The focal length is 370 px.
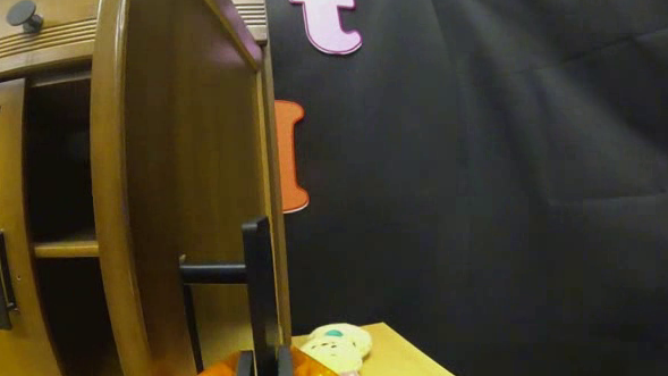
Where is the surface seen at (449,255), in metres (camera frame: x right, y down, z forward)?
(0.381, 0.238, 1.116)

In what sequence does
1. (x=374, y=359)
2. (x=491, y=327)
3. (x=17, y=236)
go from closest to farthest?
1. (x=17, y=236)
2. (x=374, y=359)
3. (x=491, y=327)

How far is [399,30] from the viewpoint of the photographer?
112.1cm

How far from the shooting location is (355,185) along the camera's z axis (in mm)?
1068

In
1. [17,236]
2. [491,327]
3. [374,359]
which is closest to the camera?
[17,236]

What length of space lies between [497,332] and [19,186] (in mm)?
1202

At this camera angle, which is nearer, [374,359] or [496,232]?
[374,359]

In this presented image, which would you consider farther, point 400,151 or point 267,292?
point 400,151

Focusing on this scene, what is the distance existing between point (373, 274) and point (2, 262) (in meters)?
0.967

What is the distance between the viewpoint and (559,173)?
2.686 feet

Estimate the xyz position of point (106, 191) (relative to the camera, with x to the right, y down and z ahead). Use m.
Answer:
(-0.081, 0.001, 0.112)

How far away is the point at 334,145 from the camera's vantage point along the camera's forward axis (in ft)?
3.466

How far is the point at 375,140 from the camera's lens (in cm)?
108.3

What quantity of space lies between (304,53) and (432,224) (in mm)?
710

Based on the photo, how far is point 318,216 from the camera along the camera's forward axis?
1047 millimetres

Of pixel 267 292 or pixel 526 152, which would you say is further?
pixel 526 152

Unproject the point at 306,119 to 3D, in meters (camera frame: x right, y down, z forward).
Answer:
(-0.075, -0.225, 1.039)

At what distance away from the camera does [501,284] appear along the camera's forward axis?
974 millimetres

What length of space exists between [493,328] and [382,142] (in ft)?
2.425

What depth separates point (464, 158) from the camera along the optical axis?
44.75 inches

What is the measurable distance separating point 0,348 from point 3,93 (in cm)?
36.8

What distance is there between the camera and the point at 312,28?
3.409 ft

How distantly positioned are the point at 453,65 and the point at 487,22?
0.221m
